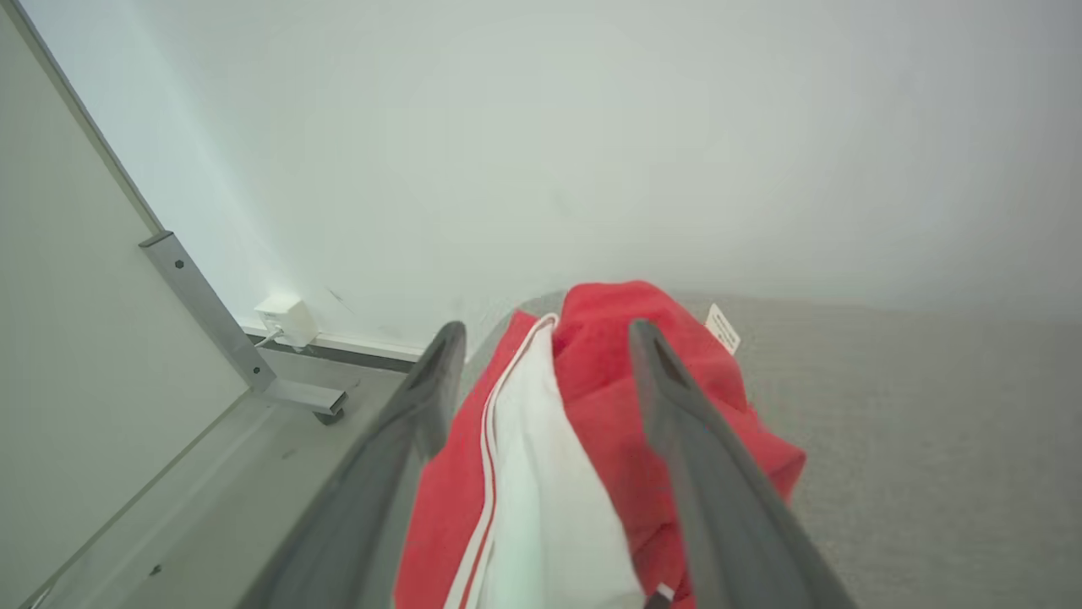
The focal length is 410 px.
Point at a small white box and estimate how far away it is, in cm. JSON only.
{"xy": [283, 311], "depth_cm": 77.3}
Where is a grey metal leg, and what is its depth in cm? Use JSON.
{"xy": [306, 396], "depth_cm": 72.3}
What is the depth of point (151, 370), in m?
0.592
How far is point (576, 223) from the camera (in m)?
0.499
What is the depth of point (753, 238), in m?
0.438
